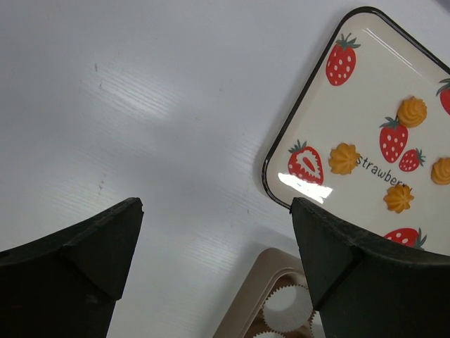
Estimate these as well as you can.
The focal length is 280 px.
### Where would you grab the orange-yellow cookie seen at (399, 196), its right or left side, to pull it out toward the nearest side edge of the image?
Right

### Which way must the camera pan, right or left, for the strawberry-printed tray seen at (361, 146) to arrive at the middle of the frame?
Right

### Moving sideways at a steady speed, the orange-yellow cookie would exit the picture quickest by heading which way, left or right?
Right

